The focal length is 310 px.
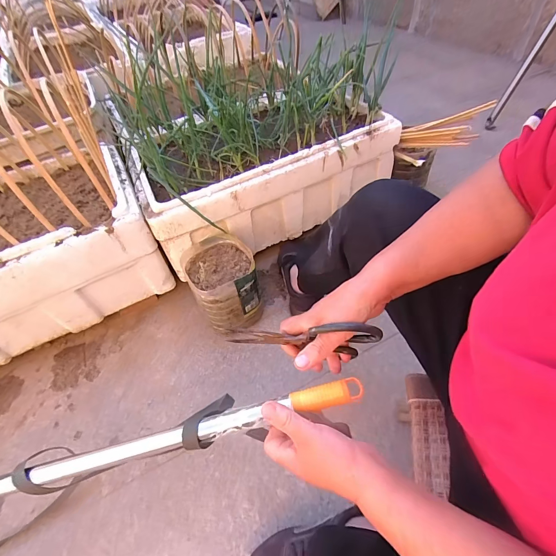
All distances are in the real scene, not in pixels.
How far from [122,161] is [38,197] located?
21.3 cm

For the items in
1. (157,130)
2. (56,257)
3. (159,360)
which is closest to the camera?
(56,257)

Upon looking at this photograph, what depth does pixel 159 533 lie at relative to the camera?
548 mm

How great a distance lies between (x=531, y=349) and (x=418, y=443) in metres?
0.360

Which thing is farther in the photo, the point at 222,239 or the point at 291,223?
the point at 291,223

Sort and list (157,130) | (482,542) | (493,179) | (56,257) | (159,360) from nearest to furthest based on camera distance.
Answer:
(482,542), (493,179), (56,257), (159,360), (157,130)

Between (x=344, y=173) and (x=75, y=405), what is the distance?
0.871 m

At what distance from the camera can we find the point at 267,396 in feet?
2.219

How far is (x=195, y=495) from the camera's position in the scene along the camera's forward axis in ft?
1.889

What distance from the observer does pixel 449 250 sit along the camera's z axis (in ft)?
1.073

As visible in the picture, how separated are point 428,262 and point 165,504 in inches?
24.32

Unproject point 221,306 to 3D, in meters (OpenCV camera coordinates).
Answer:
(-0.123, 0.063, 0.678)

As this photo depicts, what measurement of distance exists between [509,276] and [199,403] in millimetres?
624

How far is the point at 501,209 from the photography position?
300 mm

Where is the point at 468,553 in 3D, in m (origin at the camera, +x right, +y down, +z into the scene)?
(0.138, 0.200, 0.225)

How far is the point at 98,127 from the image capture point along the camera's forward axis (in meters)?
0.932

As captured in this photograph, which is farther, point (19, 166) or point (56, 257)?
point (19, 166)

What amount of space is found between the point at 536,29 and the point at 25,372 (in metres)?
2.744

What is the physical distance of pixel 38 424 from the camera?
27.10 inches

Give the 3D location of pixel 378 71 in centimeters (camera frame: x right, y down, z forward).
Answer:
(27.5, -56.6, 85.0)

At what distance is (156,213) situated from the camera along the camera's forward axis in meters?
0.665

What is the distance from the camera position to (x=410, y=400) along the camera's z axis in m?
0.501

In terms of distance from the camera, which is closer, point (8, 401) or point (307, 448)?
point (307, 448)
